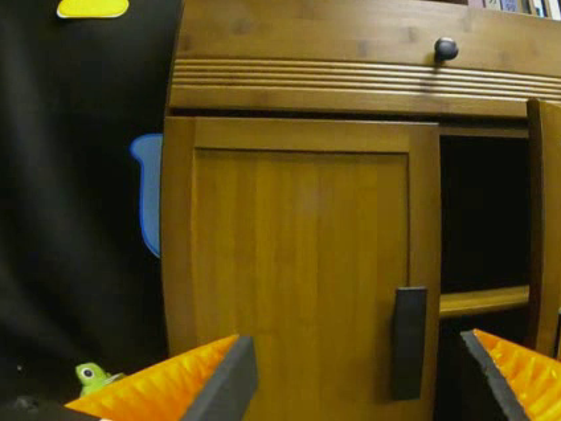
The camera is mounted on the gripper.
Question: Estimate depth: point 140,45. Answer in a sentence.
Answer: It's about 81.9 cm away.

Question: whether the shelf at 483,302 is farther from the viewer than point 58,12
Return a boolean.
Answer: false

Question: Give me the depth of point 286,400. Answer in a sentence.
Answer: Point 286,400 sits about 42.7 cm away.

